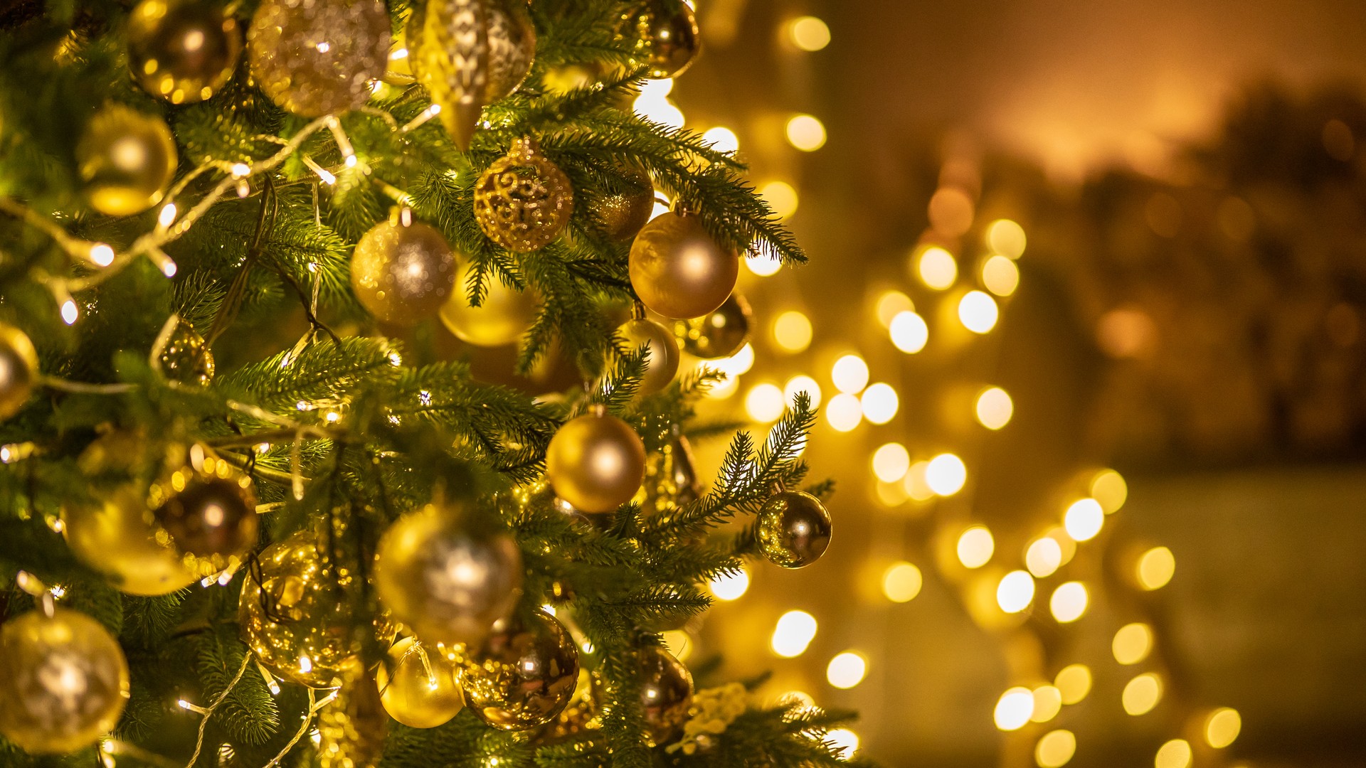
the gold bauble located at [447, 576] distance to camera: 0.736 metres
the gold bauble located at [447, 576] physical width: 0.075 metres
